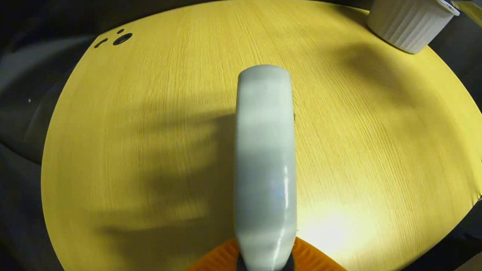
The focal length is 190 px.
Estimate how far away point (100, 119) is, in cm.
19.9
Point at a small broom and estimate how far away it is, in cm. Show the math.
Pixel: (265, 165)
Endpoints: (234, 213), (296, 213)
Span in the image = 296 - 234 = 62 px
True span ~ 3.6 cm
Depth = focal length * true span / span in the image = 190 * 3.6 / 62 = 11.0 cm
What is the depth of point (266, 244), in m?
0.098
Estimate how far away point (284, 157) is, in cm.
11.1
